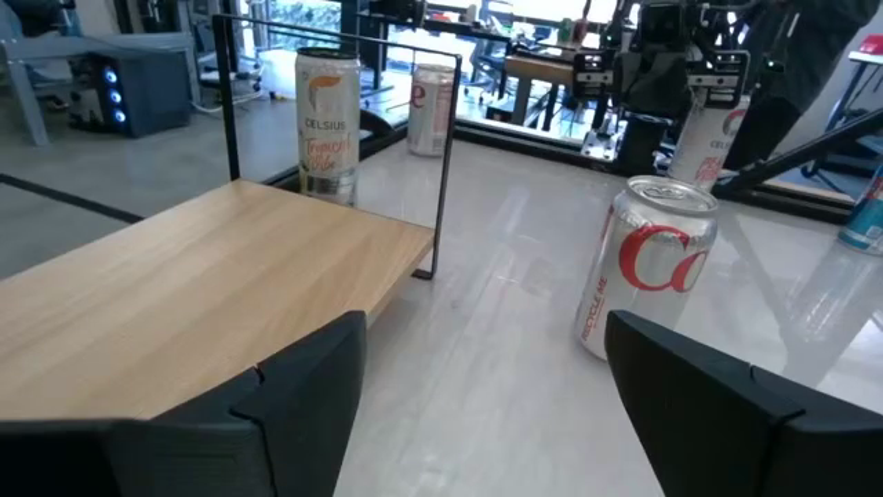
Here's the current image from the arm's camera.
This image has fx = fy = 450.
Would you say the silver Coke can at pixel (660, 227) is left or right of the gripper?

Compared with the jaws, the silver Coke can at pixel (660, 227) is off to the right.

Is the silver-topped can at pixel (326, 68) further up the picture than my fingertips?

Yes.

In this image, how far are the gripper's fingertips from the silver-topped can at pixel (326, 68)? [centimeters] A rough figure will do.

The separation between the fingertips and the silver-topped can at pixel (326, 68) measures 34 centimetres.

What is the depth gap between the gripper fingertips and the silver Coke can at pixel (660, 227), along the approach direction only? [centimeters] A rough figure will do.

The approach depth from the fingertips to the silver Coke can at pixel (660, 227) is about 15 centimetres.

